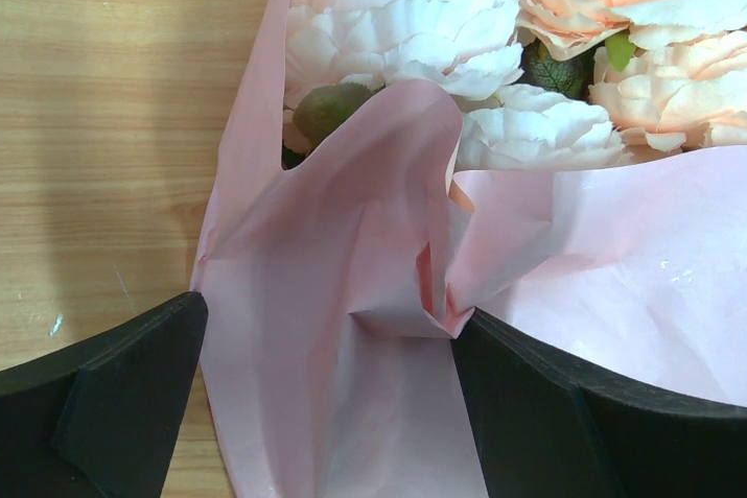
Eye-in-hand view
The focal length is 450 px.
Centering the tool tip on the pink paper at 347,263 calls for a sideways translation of 0.8 cm to the right.
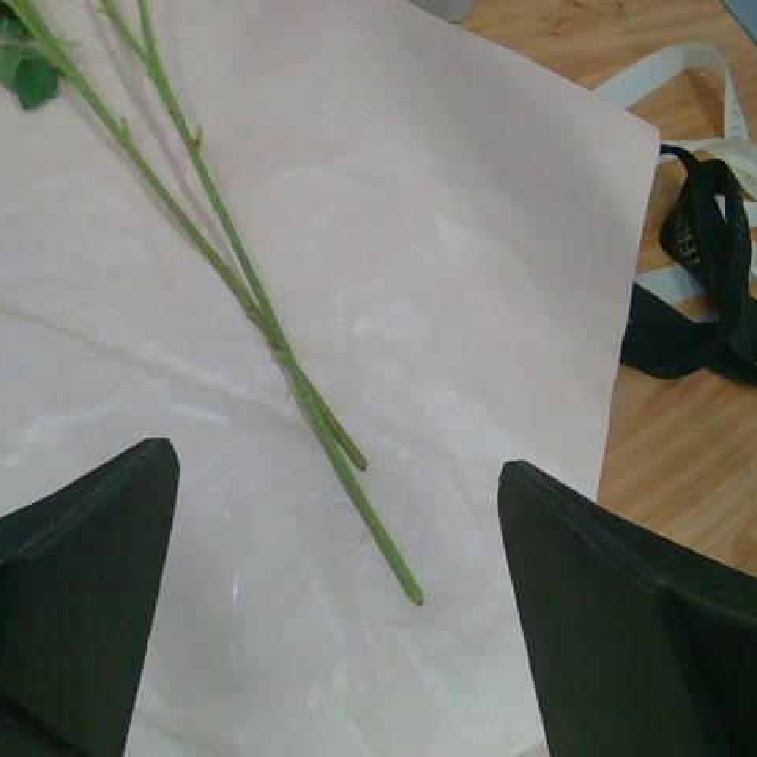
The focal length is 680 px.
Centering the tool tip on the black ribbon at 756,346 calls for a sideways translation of 24.3 cm to the right.
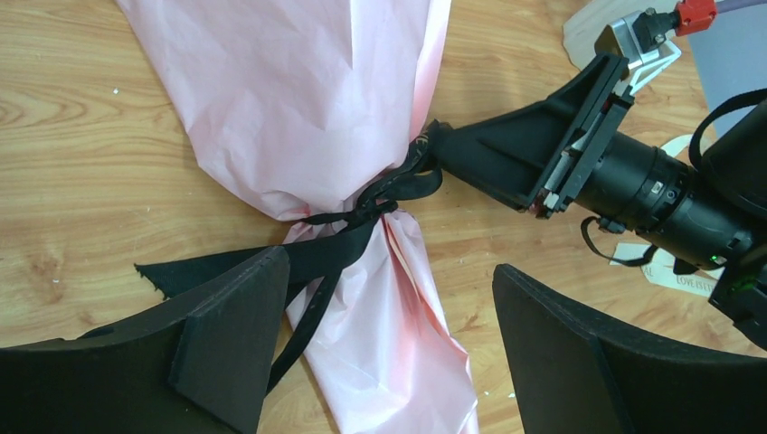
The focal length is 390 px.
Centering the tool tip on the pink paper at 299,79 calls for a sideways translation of 4.7 cm to the left.
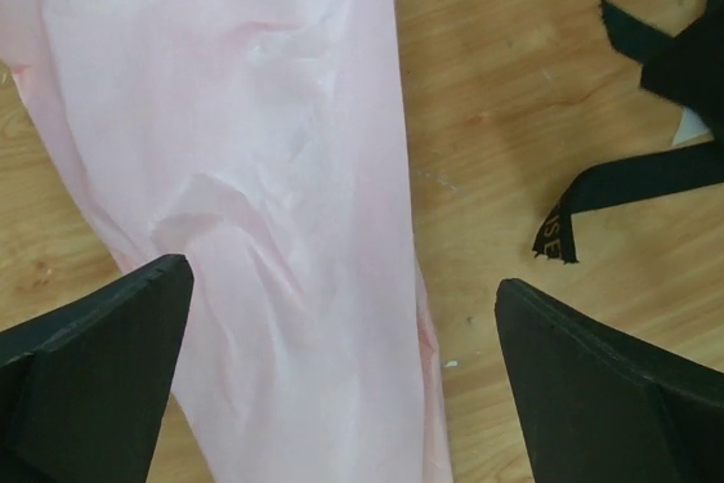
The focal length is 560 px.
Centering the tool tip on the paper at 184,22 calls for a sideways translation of 7.8 cm to the left.
